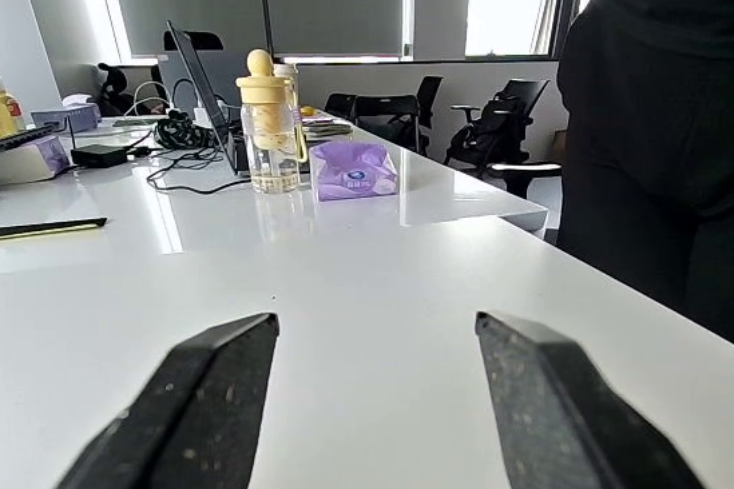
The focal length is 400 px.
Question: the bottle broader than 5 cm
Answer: Yes.

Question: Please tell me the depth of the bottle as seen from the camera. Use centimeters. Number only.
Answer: 58.0

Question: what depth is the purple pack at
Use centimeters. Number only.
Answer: 58.5

